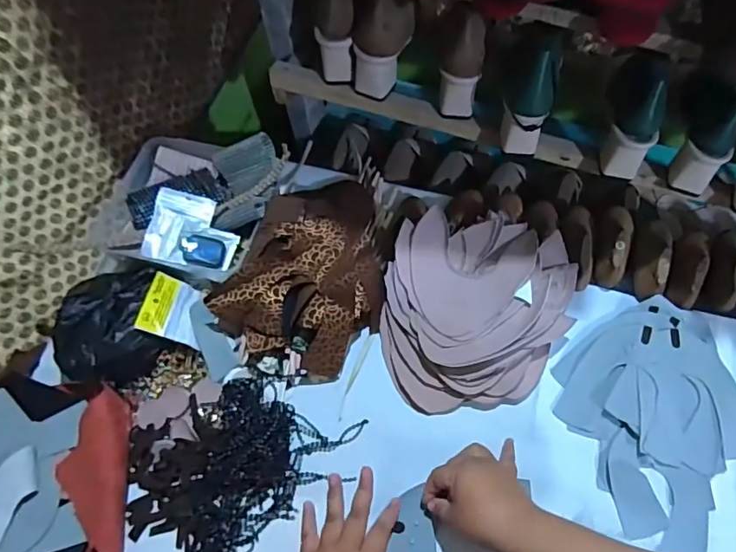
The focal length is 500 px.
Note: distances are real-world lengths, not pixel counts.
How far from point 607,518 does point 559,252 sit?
1.055ft

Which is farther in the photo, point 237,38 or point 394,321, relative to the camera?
point 237,38

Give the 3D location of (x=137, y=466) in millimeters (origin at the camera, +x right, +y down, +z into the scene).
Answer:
(-257, 218, 594)

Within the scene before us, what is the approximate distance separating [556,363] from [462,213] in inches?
9.47

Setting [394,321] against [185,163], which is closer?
[394,321]

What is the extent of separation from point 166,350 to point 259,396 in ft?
0.41

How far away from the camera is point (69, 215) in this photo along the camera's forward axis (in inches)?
30.25

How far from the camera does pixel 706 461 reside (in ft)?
1.81

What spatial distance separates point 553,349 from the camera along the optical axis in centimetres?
63.5

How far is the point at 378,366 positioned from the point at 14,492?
41.0cm

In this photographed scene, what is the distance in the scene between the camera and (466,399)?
0.61 metres

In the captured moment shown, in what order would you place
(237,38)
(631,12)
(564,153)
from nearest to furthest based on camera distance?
(631,12)
(564,153)
(237,38)

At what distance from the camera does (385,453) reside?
58.6 centimetres

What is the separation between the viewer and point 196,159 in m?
0.76

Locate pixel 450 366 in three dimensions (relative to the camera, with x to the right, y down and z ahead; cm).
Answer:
(10.2, 11.1, 59.7)

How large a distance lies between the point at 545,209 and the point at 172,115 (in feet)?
2.08

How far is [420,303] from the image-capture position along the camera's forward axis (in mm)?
632

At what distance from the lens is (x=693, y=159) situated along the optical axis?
23.09 inches

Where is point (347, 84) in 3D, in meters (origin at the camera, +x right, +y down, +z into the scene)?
(-0.024, -0.261, 0.717)

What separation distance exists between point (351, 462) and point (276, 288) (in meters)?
0.23

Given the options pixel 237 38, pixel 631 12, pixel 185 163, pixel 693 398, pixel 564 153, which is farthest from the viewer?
pixel 237 38

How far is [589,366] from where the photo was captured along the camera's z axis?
2.019ft
